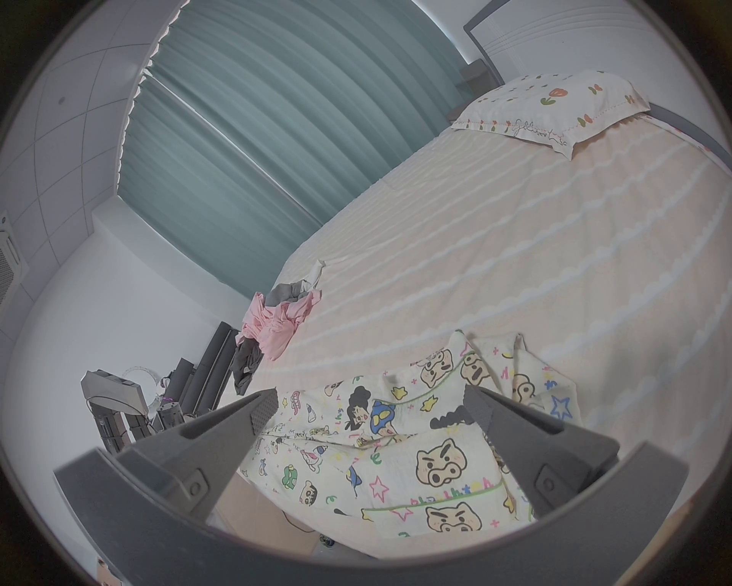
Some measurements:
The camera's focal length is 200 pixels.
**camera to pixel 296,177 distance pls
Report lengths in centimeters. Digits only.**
139.6

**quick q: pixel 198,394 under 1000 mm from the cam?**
Nope.

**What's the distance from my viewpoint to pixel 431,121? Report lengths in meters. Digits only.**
1.079

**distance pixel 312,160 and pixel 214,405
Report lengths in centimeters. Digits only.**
251.9

